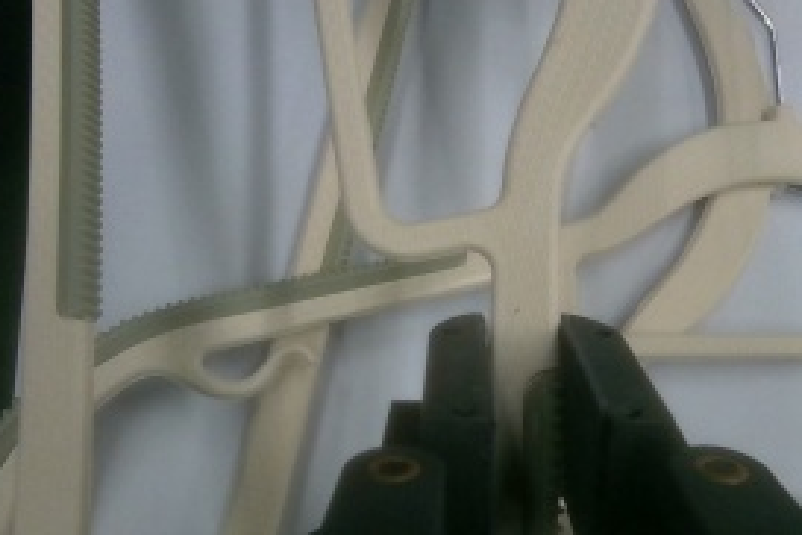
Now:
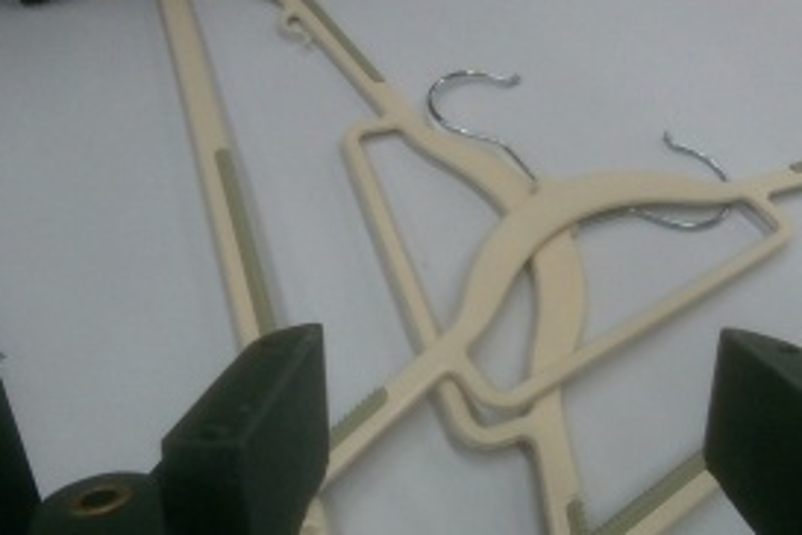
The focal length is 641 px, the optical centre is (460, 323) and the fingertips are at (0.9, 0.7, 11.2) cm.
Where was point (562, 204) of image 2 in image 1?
[786, 154]
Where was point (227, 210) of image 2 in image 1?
out of view
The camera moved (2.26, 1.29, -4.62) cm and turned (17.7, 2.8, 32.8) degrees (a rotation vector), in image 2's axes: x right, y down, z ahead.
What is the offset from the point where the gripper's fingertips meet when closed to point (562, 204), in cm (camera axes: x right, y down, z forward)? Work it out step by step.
In image 1: (786, 154)
Lens distortion: small
With the camera's turn undone = (786, 154) rotated by (-17.7, -2.8, -32.8) degrees = (651, 220)
Parallax in x = 651 - 562 = 89 px
Pixels from centre = 651 - 460 = 191 px
Depth = (focal length × move right - pixels from centre × move ahead) / parallax = (641 × 2.26 - 191 × (-4.62)) / 89 = (1448.66 - (-882.42)) / 89 = 2331.08 / 89 = 26.2 cm
Right of the camera = (x - centre x) × depth / focal length = (562 - 460) × 26.2 / 641 = 4.2 cm
Down from the camera = (y - centre y) × depth / focal length = (204 - 323) × 26.2 / 641 = -4.9 cm
Offset = (right, down, depth) - fingertips = (4.2, -4.9, 26.2) - (0.9, 0.7, 11.2) = (3.3, -5.6, 15.0) cm
Between the fingers? no
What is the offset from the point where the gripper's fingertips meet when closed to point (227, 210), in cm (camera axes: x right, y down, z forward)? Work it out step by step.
In image 1: out of view, so can't triangulate
Depth ≈ 25.0 cm
Right of the camera = (x - centre x) × depth / focal length = (227 - 460) × 25.0 / 641 = -9.1 cm
Down from the camera = (y - centre y) × depth / focal length = (210 - 323) × 25.0 / 641 = -4.4 cm
Offset = (right, down, depth) - fingertips = (-9.1, -4.4, 25.0) - (0.9, 0.7, 11.2) = (-10.0, -5.1, 13.8) cm
Between the fingers? no
